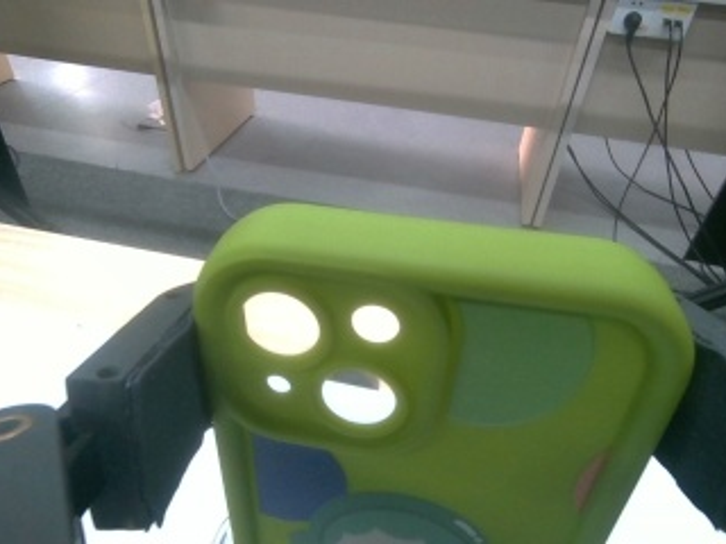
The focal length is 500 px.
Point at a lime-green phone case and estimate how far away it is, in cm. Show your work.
Location: (450, 359)
Opposite edges: (205, 374), (688, 374)
Size in pixels = 688 - 205 = 483 px
Actual size ≈ 7.6 cm
Distance = focal length * actual size / size in pixels = 500 * 7.6 / 483 = 7.9 cm
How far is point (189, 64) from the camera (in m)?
1.479
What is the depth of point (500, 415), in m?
0.080
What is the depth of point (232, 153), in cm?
185.2
